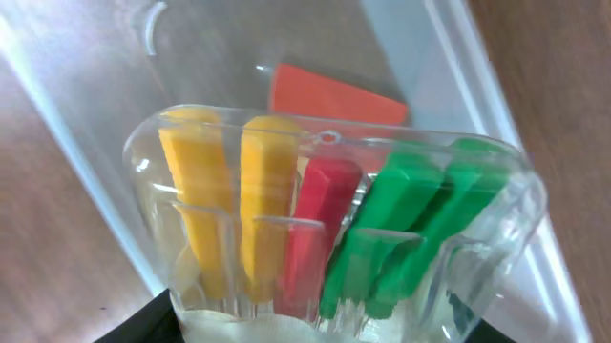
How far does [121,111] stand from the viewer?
0.243 m

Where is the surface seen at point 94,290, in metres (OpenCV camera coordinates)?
(-0.187, 0.107, 0.274)

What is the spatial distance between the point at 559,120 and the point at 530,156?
32mm

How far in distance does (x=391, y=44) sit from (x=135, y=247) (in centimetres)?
26.4

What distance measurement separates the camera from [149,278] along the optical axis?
268mm

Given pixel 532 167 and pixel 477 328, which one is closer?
pixel 477 328

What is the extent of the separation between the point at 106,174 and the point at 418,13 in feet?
0.891

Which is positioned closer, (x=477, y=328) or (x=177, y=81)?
(x=477, y=328)

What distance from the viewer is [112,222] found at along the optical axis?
26.1 cm

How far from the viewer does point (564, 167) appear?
230 millimetres

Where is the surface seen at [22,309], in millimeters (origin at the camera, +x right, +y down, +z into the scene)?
(-257, 128, 282)

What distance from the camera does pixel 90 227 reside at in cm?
26.3

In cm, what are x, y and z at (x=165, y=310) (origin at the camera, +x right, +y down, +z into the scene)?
(-3.0, 3.0, 6.6)

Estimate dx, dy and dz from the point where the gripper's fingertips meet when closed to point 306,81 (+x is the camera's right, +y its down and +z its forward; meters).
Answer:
(0.003, -0.100, 0.132)

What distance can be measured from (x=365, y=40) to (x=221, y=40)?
0.106 m

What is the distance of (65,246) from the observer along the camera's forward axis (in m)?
0.268

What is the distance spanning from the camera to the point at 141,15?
0.229 meters

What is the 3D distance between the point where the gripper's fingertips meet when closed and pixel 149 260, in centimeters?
22.0

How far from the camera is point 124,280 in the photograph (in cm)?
27.1

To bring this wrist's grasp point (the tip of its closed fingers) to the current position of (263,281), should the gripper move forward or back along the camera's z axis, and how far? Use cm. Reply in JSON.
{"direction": "back", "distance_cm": 3.0}

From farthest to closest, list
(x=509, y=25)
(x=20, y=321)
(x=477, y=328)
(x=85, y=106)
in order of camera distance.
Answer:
(x=20, y=321) > (x=85, y=106) > (x=509, y=25) > (x=477, y=328)

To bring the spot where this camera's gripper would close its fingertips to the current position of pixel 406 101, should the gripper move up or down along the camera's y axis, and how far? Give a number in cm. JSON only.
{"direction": "up", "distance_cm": 8.6}

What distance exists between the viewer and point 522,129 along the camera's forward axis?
8.94 inches

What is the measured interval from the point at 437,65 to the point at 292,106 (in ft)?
0.358

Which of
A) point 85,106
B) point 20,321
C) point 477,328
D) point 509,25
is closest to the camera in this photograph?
point 477,328

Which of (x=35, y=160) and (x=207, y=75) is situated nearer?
(x=207, y=75)

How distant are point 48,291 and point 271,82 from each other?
0.903 ft
